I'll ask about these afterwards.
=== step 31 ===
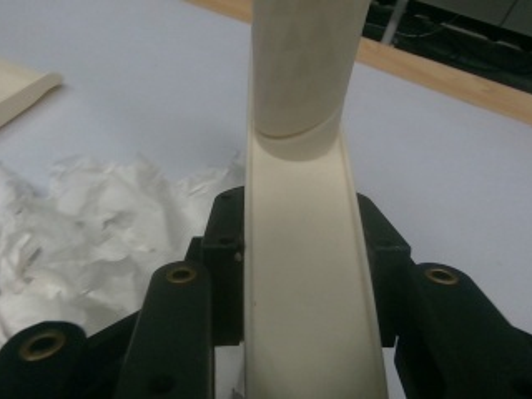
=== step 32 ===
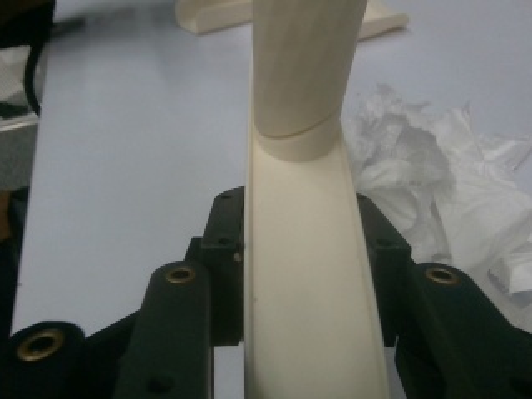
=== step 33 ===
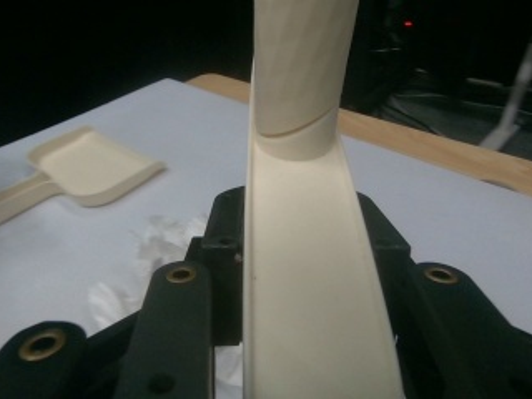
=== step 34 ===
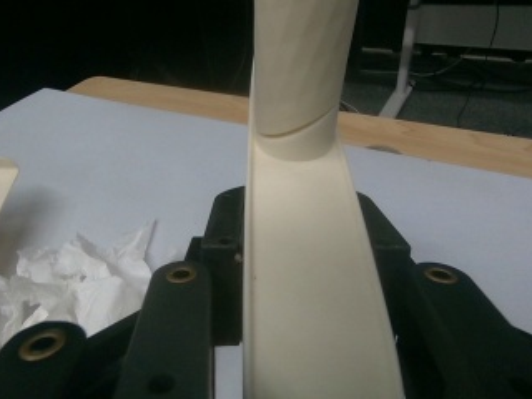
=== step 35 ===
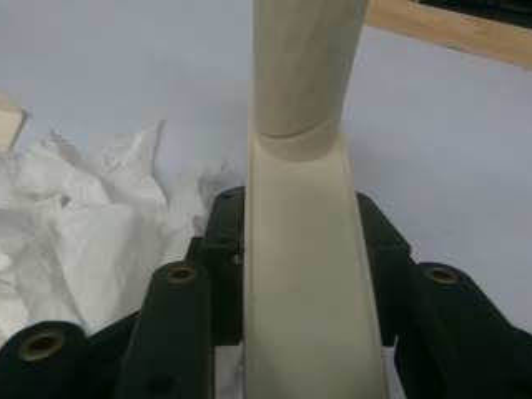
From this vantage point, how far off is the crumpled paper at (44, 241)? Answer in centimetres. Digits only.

13.0

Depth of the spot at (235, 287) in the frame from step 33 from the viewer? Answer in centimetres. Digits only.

8.1

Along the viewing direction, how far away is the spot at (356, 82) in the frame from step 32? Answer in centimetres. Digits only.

28.1

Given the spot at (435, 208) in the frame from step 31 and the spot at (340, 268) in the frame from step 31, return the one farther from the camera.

spot at (435, 208) in the frame from step 31

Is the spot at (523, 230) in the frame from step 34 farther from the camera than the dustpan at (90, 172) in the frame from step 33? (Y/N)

N

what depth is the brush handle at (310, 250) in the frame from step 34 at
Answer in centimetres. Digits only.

8.0

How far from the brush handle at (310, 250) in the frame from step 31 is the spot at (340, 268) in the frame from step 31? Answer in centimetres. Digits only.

0.7

